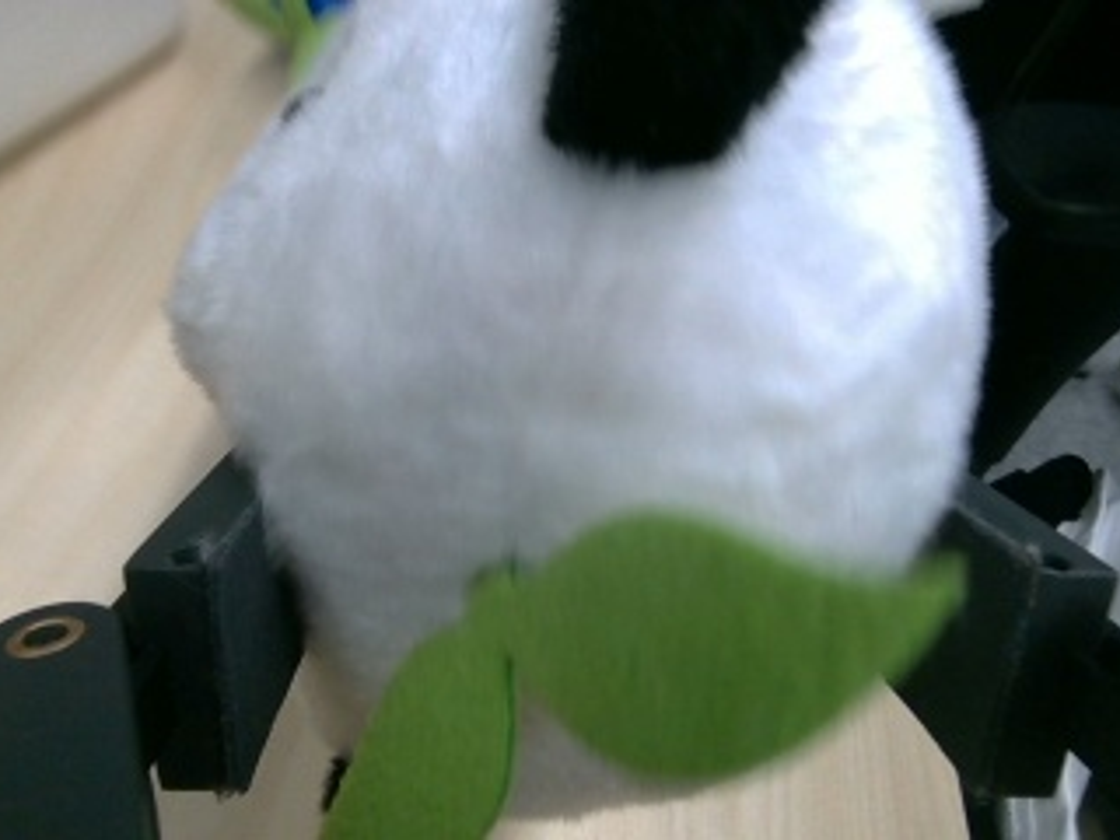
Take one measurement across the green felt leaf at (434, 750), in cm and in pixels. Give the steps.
Actual span ≈ 1.4 cm
Endpoints: (371, 724), (510, 783)
Span in pixels = √((510 − 371)² + (783 − 724)²) = 151 px
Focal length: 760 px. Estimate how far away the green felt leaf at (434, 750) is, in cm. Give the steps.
Depth = focal length × actual span / span in pixels = 760 × 1.4 / 151 = 7.0 cm
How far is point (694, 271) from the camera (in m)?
0.064
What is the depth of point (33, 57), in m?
0.290
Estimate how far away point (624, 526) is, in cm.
6.9
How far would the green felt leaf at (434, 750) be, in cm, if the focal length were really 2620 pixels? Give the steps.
Depth = focal length × actual span / span in pixels = 2620 × 1.4 / 151 = 24.3 cm
